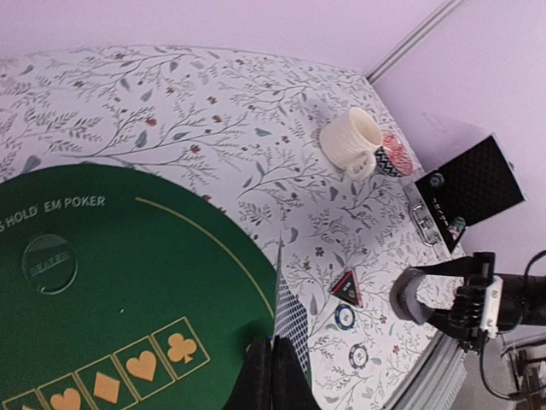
Identify whichever of point (465, 388) and point (119, 364) lies farther from the camera. Tell me briefly. Point (465, 388), by depth.
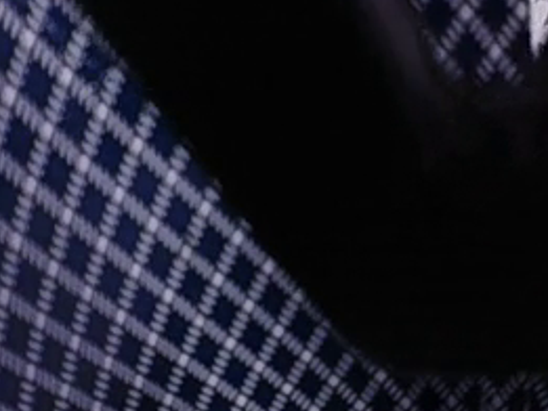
Identify whichever of point (376, 393) and point (475, 321) lies farther from the camera. Tell me briefly. Point (376, 393), by depth.
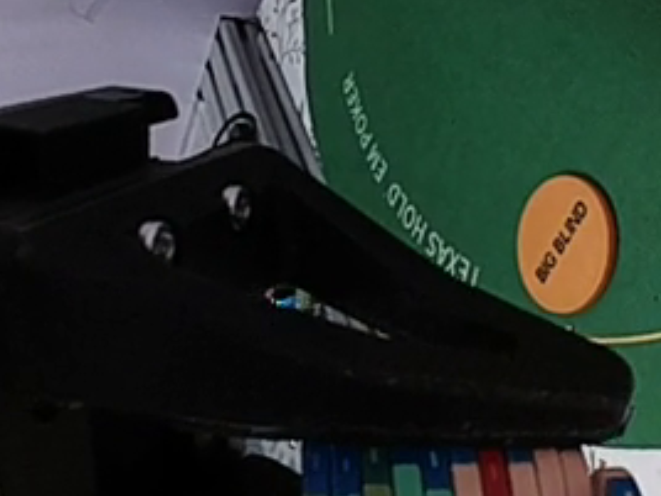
Identify whichever of point (514, 102) and point (492, 344) lies farther from the camera. Tell me briefly. Point (514, 102), by depth.
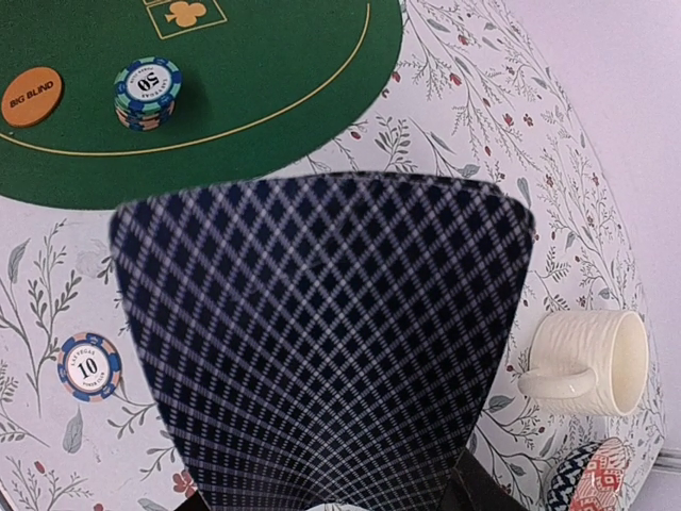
Identify whichever of point (330, 409) and point (443, 25) lies farther from the camera. Tell me briefly. Point (443, 25), by depth.
